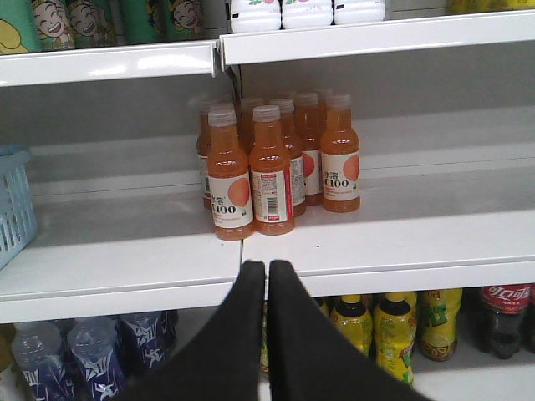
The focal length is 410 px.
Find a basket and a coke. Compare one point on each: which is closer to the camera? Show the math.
Basket: at (17, 216), depth: about 64.1 cm
Coke: at (504, 302), depth: about 71.2 cm
Comparison: 64.1 < 71.2
Closer to the camera: basket
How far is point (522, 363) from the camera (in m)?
0.741
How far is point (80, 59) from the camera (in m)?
0.431
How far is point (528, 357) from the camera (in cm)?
75.3
